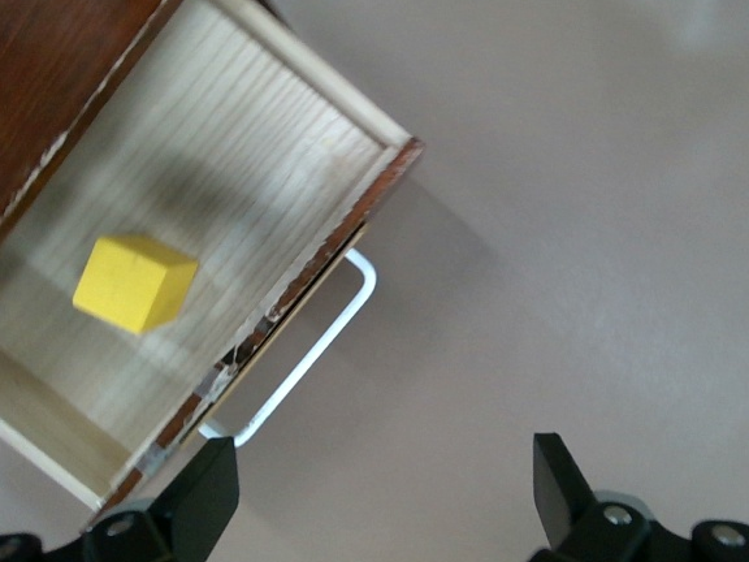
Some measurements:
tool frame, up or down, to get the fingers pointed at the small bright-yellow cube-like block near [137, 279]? Up
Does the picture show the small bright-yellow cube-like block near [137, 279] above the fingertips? Yes
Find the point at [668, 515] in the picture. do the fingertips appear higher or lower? Higher
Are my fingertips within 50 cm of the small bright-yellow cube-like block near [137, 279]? Yes
